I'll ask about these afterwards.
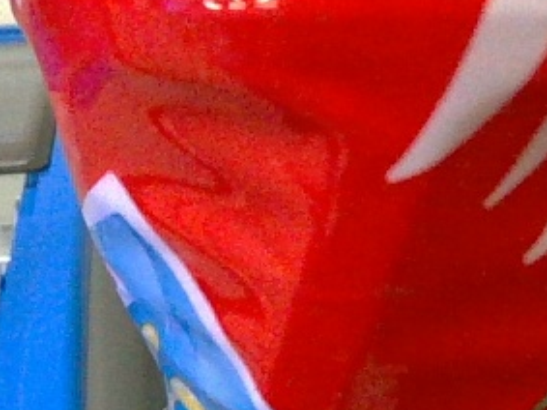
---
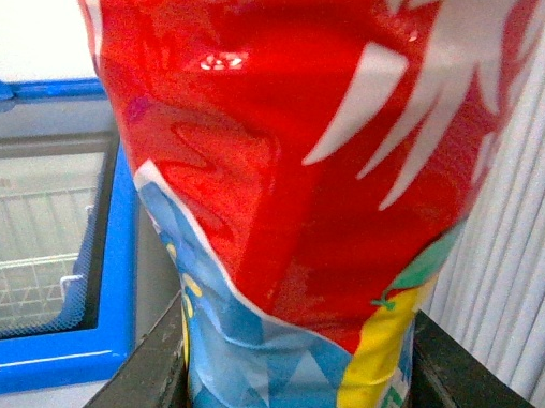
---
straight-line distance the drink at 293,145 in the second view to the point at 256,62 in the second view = 1 centimeter
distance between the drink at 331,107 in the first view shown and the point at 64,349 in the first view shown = 33 centimeters
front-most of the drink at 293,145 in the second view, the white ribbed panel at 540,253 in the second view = The drink
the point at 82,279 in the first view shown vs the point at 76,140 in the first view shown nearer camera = The point at 76,140 in the first view shown
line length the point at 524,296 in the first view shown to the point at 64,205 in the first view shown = 44 centimeters
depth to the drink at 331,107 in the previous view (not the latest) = 5 centimeters
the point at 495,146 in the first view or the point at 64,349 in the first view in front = The point at 495,146 in the first view
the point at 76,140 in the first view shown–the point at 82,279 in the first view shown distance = 36 centimeters
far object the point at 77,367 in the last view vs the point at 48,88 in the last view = The point at 48,88 in the last view
